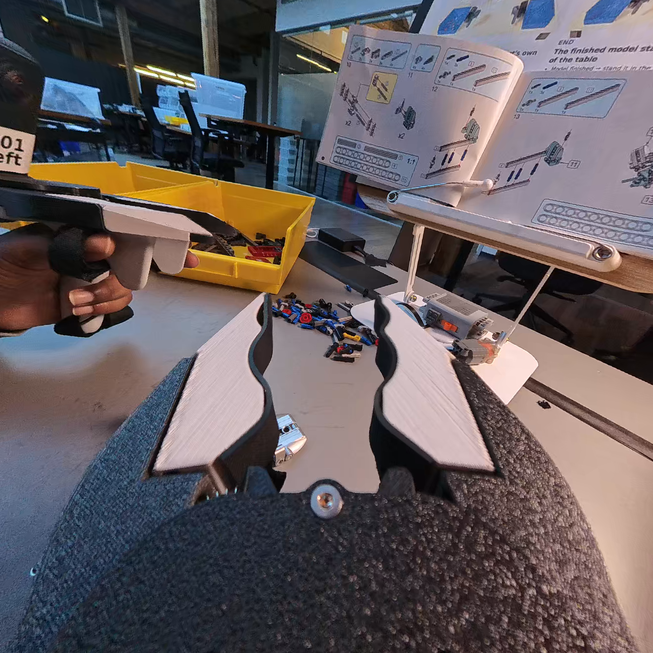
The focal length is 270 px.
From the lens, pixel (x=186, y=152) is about 4.0 m away.
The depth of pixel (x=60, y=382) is 0.2 m.
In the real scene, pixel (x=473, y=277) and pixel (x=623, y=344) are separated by 1.2 m, point to point.
